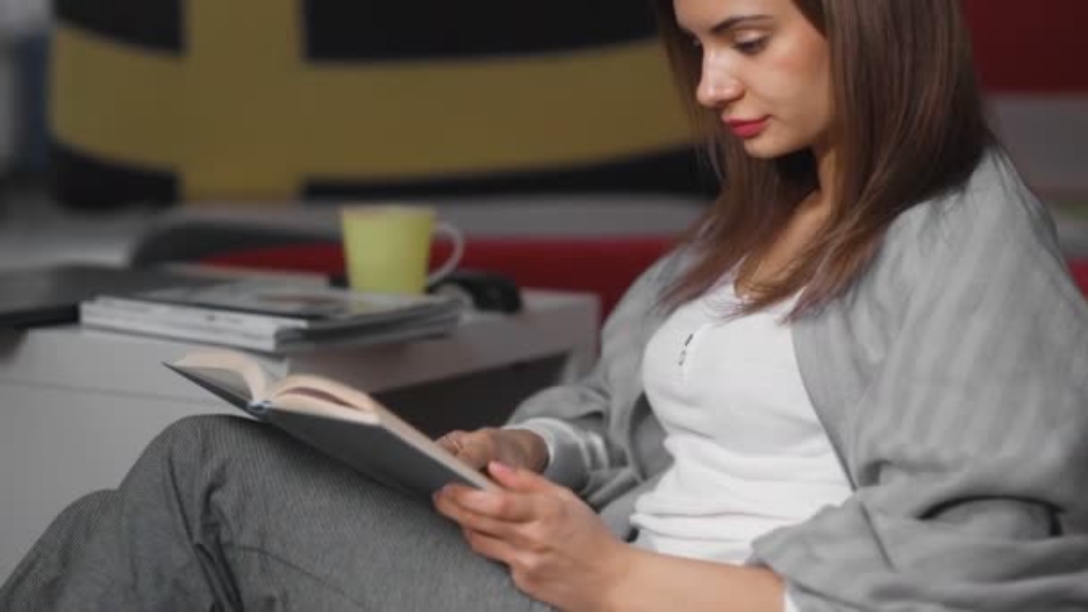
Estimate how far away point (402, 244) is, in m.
3.140
